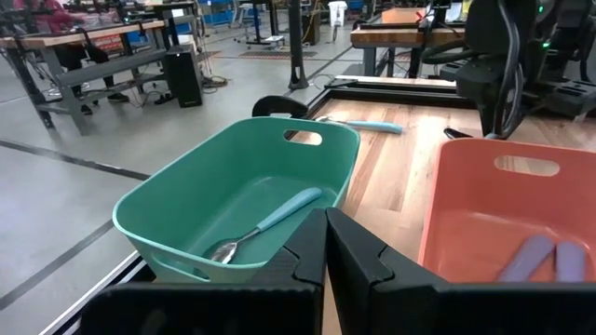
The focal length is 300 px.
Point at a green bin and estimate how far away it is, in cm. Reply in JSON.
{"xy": [206, 199], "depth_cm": 30.3}
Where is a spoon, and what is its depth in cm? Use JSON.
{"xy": [220, 252], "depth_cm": 26.9}
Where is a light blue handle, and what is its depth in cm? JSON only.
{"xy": [311, 194], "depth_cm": 33.0}
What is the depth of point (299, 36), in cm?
331.7
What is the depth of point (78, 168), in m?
2.213
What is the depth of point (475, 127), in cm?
47.6
